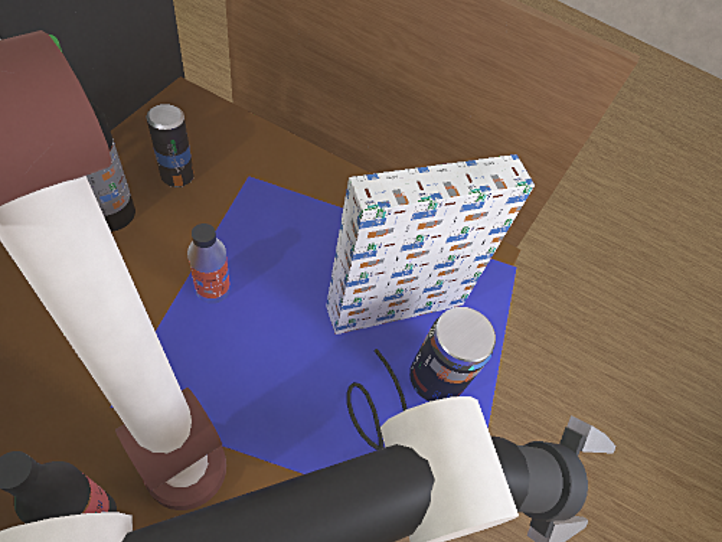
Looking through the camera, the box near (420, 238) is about 65.7 centimetres away.
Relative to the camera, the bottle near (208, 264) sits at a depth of 73.3 centimetres.
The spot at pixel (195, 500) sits 63.7 centimetres from the camera.
